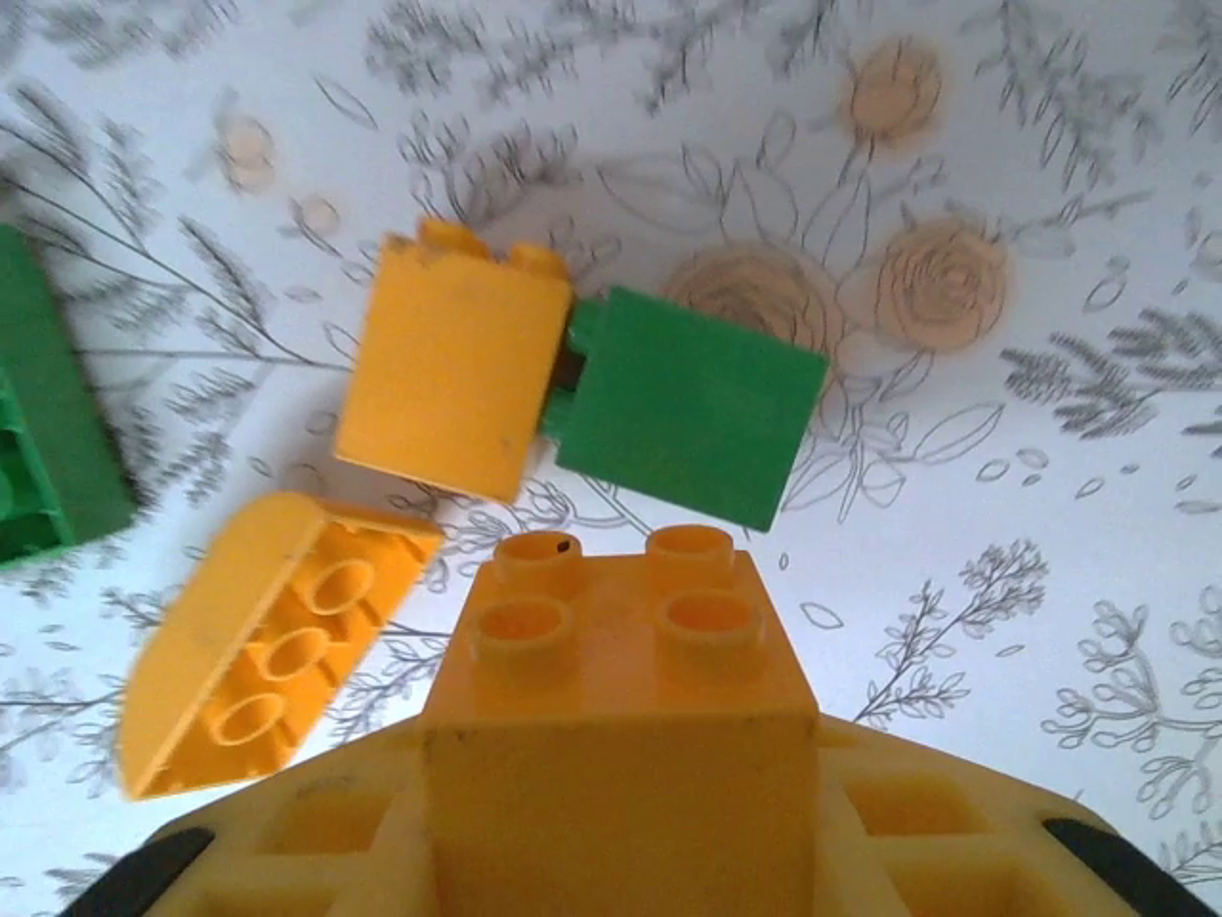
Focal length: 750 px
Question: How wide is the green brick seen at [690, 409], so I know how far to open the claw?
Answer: 3.8 cm

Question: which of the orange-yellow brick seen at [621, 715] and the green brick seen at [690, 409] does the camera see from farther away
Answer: The green brick

